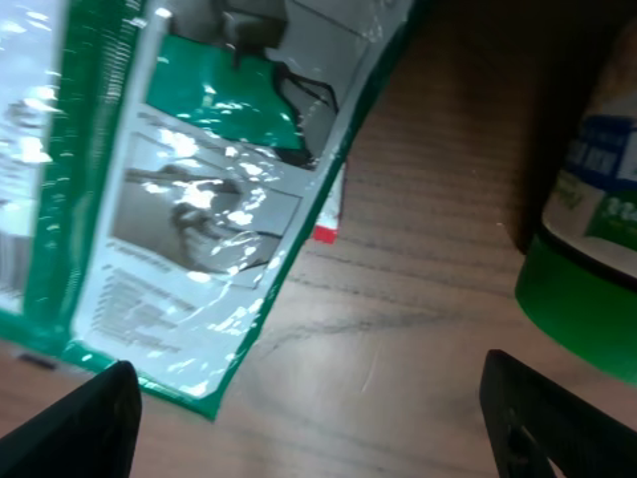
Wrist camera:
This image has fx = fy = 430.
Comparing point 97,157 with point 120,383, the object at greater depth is point 97,157.
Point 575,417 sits 6.7 centimetres from the camera.
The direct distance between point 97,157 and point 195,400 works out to 10.9 centimetres.
